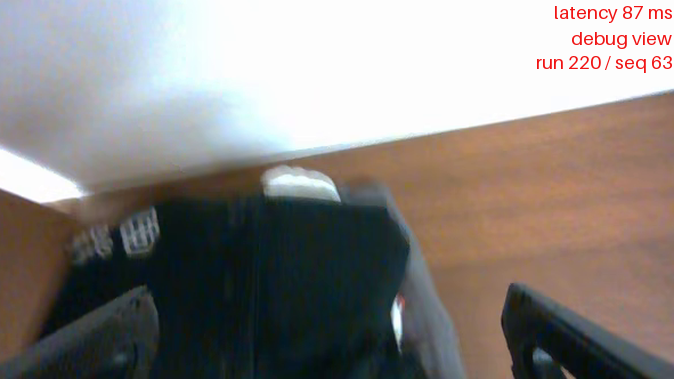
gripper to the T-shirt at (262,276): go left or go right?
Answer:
left
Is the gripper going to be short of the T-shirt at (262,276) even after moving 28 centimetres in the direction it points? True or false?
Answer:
false
